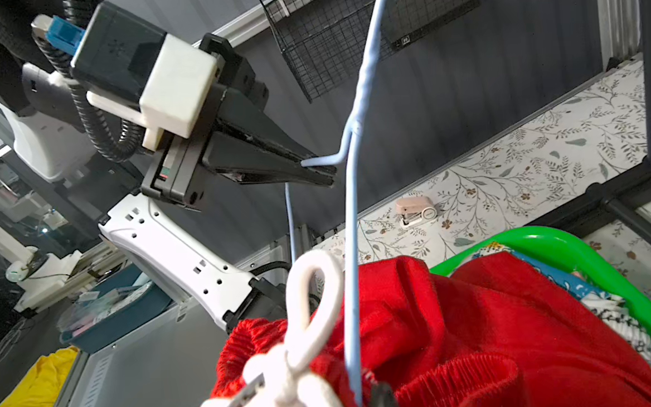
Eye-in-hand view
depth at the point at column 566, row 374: 0.226 m
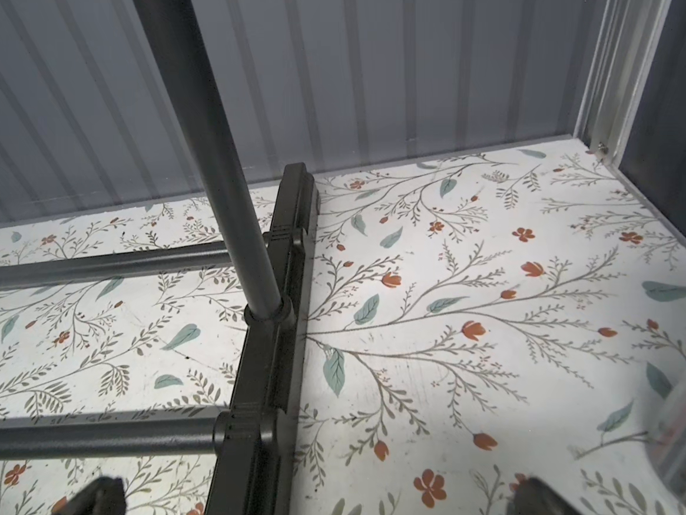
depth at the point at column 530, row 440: 0.218 m
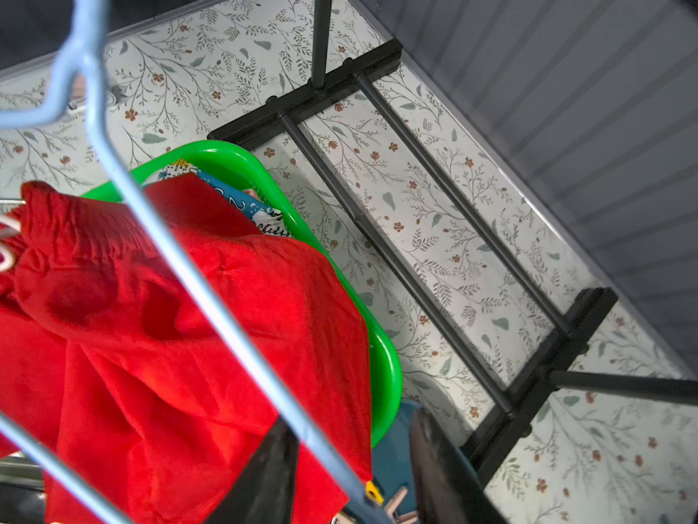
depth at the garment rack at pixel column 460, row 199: 0.471 m
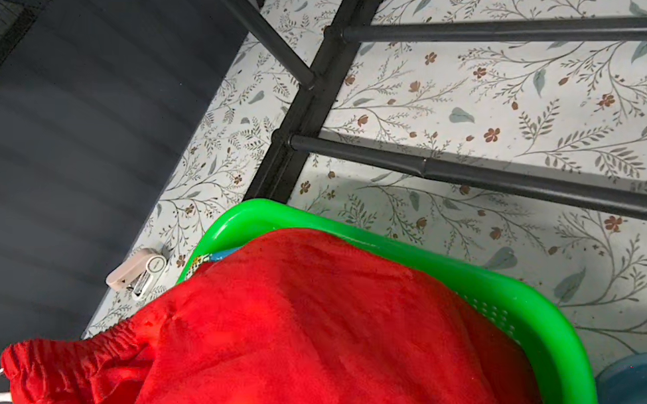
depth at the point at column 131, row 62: 0.763 m
